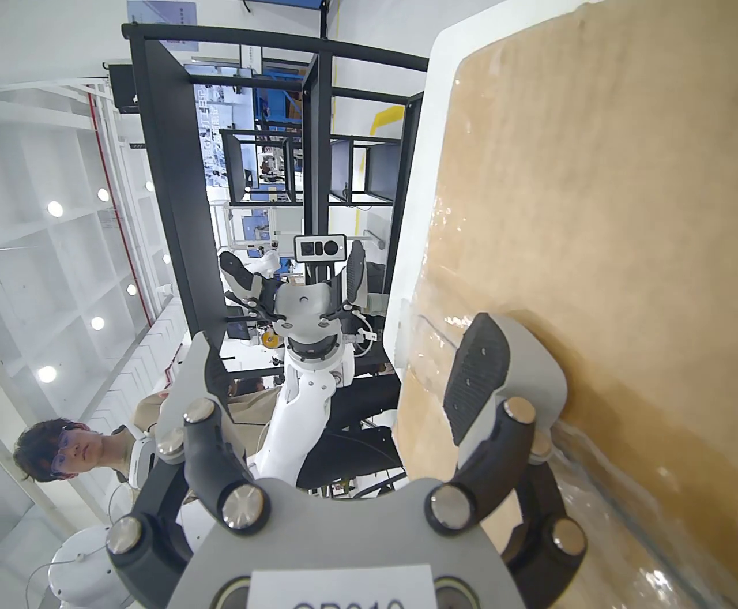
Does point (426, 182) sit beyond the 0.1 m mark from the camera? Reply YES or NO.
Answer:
YES
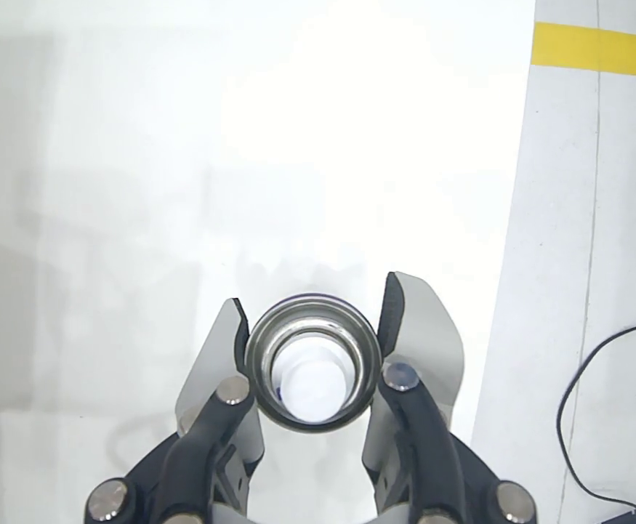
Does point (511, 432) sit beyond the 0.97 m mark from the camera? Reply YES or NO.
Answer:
NO
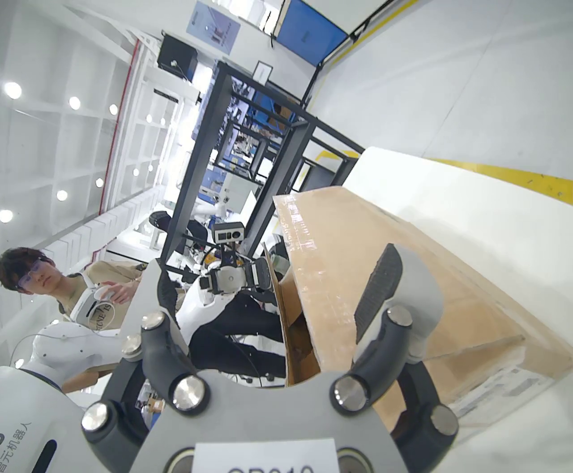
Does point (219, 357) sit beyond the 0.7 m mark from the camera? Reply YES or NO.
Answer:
YES
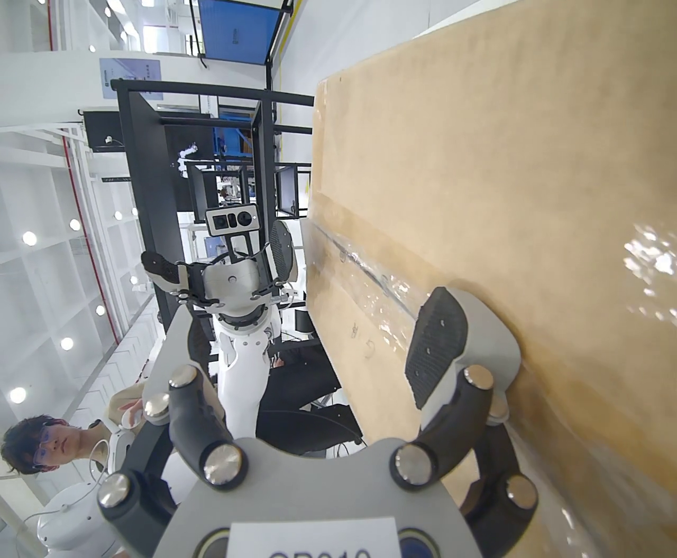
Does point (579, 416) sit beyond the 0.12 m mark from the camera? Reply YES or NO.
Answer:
NO
